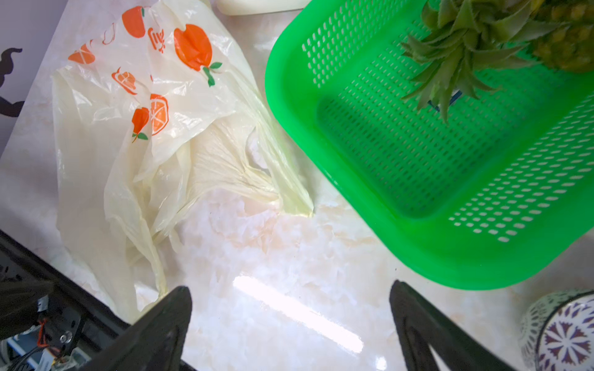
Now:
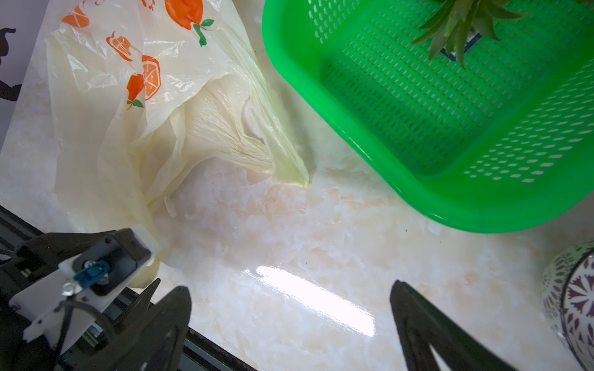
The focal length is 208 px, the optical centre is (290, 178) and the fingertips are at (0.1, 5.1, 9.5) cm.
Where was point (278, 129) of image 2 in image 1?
[283, 163]
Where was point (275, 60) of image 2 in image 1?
[275, 110]
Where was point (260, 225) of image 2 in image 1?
[255, 257]
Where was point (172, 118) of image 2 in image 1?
[178, 152]
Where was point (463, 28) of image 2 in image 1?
[446, 92]
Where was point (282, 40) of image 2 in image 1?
[282, 92]
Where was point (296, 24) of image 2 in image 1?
[296, 75]
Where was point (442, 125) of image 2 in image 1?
[430, 170]
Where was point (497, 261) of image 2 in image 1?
[480, 303]
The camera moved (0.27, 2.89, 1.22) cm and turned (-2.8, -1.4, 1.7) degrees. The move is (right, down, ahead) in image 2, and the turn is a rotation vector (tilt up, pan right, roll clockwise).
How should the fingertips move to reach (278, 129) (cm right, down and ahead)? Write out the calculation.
Match in image 1: (283, 163)
Lens distortion: small, but non-square pixels can throw off triangulation
Depth by eye ≈ 26.7 cm
Right of the camera ≈ -1.5 cm
Down from the camera ≈ -5.8 cm
Offset = (right, down, depth) − fingertips = (-1.5, -5.8, 26.7) − (0.1, 5.1, 9.5) = (-1.6, -10.9, 17.2) cm
Between the fingers? no
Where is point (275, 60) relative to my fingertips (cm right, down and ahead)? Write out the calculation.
Match in image 1: (275, 110)
Lens distortion: small
Without the rotation = (275, 110) rotated by (2.8, 1.4, -1.7) degrees = (278, 99)
Shift in y = 99 − 60 = 39 px
Pixels from centre = 99 − 178 = -79 px
Depth = (focal length × move down − pixels from centre × move ahead) ÷ shift = (208 × 2.89 − (-79) × 1.22) ÷ 39 = (601.12 − (-96.38)) ÷ 39 = 697.5 ÷ 39 = 17.9 cm
Right of the camera ≈ -1.2 cm
Down from the camera ≈ -9.5 cm
Offset = (right, down, depth) − fingertips = (-1.2, -9.5, 17.9) − (0.1, 5.1, 9.5) = (-1.3, -14.6, 8.4) cm
Between the fingers? no
